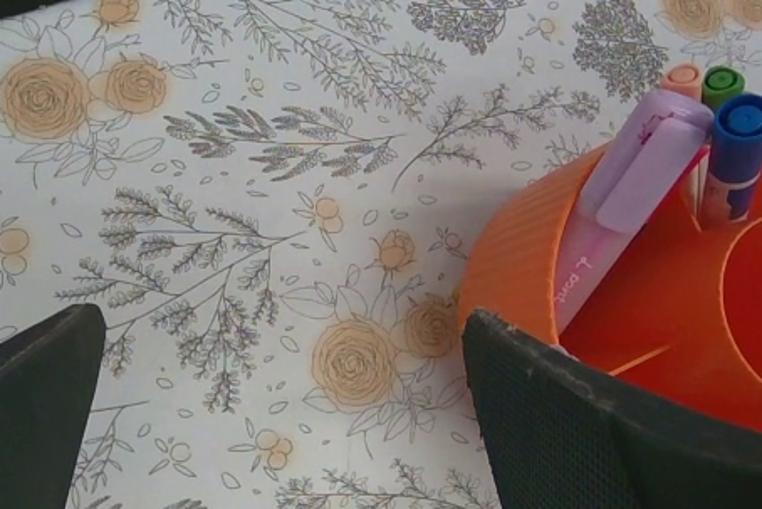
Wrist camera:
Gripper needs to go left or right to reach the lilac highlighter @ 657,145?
right
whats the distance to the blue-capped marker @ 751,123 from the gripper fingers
about 5.9 inches
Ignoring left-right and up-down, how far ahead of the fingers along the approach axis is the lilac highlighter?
about 2.7 inches
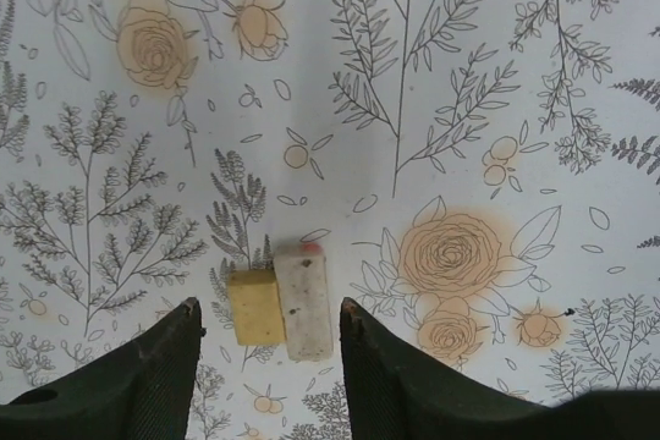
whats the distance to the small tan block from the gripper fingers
about 2.1 inches
